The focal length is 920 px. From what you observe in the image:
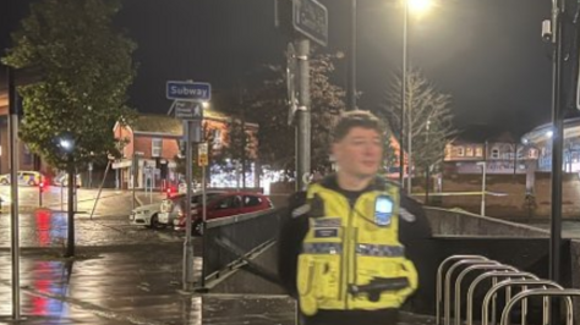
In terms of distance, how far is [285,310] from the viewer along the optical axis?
12704 millimetres

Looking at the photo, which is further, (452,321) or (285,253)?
(452,321)

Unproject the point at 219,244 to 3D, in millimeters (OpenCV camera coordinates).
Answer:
(-1206, 1424, 15805)

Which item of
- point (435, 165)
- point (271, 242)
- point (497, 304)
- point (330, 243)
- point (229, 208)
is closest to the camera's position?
point (330, 243)

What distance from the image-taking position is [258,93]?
53.7 metres

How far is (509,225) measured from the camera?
16647 mm

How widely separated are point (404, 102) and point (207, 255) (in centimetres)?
2201

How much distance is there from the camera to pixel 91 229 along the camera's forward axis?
33235mm

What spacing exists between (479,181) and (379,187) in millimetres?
42620

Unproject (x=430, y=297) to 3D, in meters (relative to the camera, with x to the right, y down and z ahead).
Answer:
(1.98, 1.91, 12.83)

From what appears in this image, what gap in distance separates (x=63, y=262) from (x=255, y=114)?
33492 mm

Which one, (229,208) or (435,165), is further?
(435,165)

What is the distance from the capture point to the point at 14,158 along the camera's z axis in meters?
11.8

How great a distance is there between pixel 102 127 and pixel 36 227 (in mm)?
12775

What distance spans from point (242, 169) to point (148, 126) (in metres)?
26.9

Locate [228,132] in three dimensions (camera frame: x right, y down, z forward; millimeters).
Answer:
(-4005, -1927, 60445)

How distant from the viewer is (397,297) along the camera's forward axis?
3.98 metres

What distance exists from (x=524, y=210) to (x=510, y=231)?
83.7ft

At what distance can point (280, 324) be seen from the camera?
37.5ft

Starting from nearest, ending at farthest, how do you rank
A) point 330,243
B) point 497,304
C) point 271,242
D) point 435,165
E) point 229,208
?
point 330,243, point 497,304, point 271,242, point 229,208, point 435,165

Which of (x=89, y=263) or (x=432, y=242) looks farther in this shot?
(x=89, y=263)

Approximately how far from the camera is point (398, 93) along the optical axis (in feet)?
198

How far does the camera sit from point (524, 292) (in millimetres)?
7266
